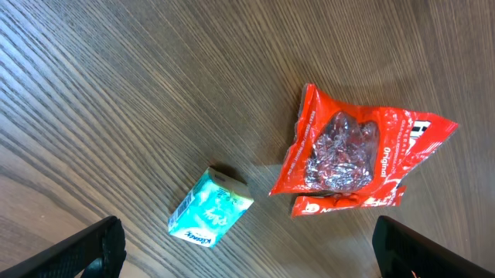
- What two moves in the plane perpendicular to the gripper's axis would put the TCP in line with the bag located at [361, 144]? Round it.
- Right 0.10 meters, then down 0.03 meters.
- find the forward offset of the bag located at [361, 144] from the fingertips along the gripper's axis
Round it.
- Approximately 0.13 meters.
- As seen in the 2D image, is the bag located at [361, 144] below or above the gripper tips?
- Above.
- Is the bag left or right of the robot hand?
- Right.
